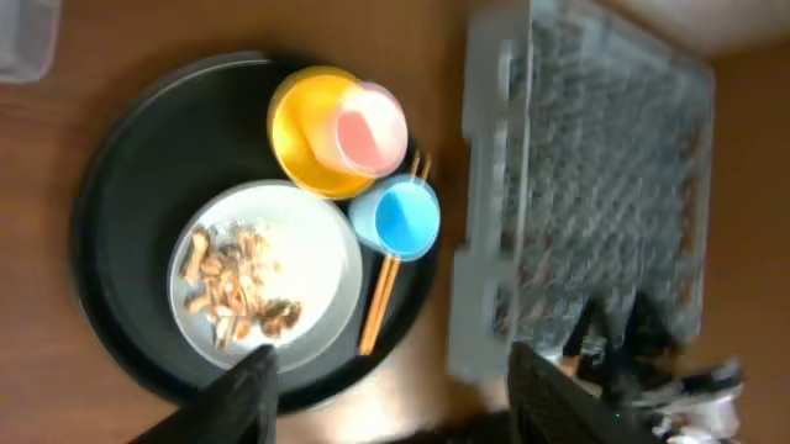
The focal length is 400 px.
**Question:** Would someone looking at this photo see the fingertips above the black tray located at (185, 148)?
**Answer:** No.

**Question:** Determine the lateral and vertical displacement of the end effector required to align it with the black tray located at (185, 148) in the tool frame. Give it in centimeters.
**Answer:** The alignment correction needed for the black tray located at (185, 148) in the gripper frame is 19.1 cm left and 2.6 cm down.

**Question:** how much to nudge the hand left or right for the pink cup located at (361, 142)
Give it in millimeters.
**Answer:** 32 mm left to line up with the pink cup located at (361, 142).

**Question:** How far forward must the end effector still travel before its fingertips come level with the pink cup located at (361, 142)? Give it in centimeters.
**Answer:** 28.4 cm along the approach axis.

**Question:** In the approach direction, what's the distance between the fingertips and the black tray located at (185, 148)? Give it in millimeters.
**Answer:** Around 282 mm to go.

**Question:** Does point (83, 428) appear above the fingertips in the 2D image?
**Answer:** No.

